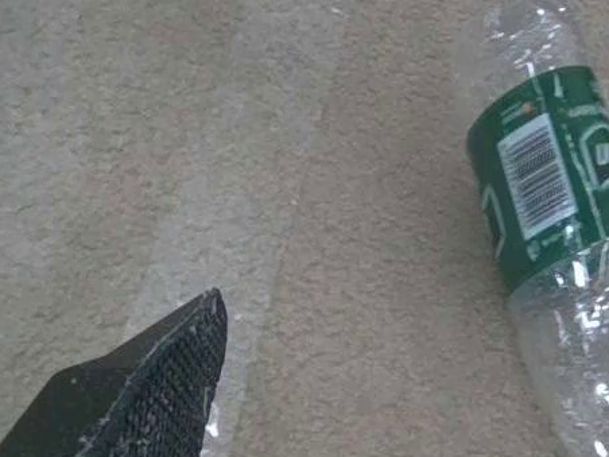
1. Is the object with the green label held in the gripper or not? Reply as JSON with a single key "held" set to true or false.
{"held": false}
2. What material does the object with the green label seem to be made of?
Clear plastic
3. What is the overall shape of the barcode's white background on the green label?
Rectangular
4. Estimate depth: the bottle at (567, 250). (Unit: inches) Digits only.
9
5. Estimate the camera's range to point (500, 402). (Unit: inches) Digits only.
10
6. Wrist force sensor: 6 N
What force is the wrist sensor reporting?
6 N
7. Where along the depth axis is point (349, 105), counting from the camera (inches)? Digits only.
13
